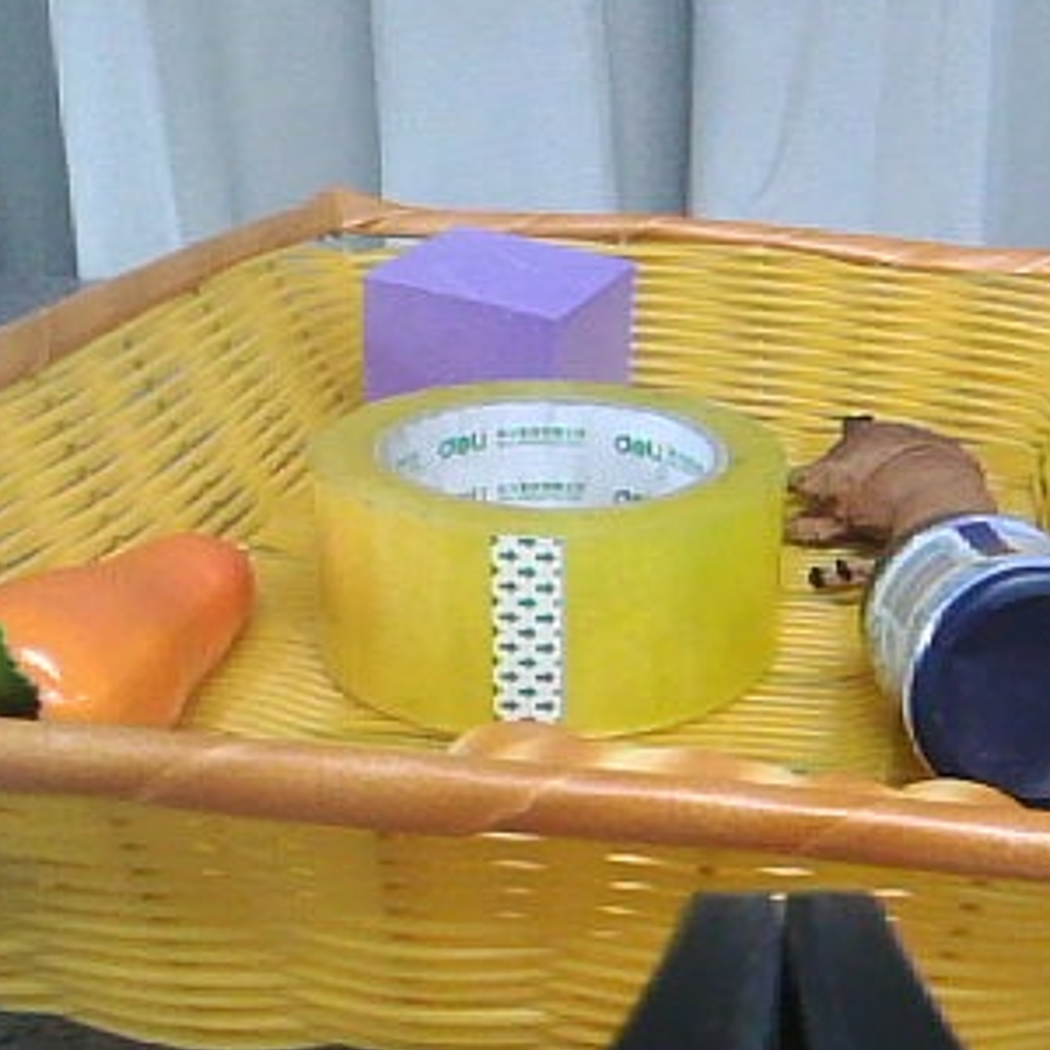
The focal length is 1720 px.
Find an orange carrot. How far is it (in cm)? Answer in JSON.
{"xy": [117, 638], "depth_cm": 33.3}
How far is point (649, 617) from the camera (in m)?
0.369
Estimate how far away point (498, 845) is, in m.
0.229
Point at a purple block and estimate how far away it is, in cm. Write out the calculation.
Location: (477, 306)
Opposite edges: (364, 316), (632, 297)
Span in pixels = √((632 − 364)² + (316 − 297)²) = 269 px
True span ≈ 7.9 cm
Distance = focal length × true span / span in pixels = 1720 × 7.9 / 269 = 50.5 cm
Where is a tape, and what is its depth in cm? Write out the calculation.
Location: (537, 551)
Opposite edges: (321, 552), (779, 563)
Span in pixels = √((779 − 321)² + (563 − 552)²) = 458 px
True span ≈ 10.1 cm
Distance = focal length × true span / span in pixels = 1720 × 10.1 / 458 = 37.9 cm
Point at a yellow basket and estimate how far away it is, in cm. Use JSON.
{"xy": [288, 869], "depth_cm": 23.7}
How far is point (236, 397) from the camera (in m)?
0.482
